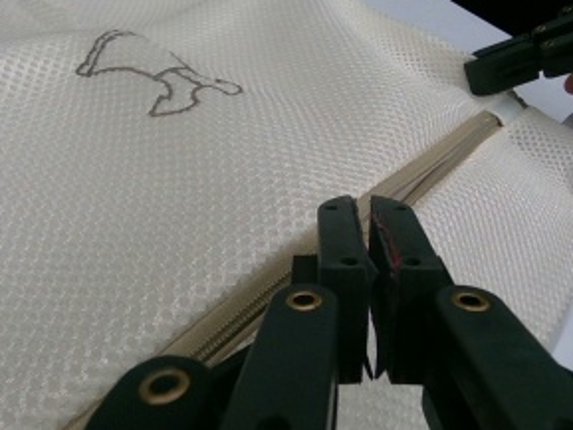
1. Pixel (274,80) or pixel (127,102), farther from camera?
Pixel (274,80)
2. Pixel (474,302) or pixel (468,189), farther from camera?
Pixel (468,189)
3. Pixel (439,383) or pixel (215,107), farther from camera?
Pixel (215,107)
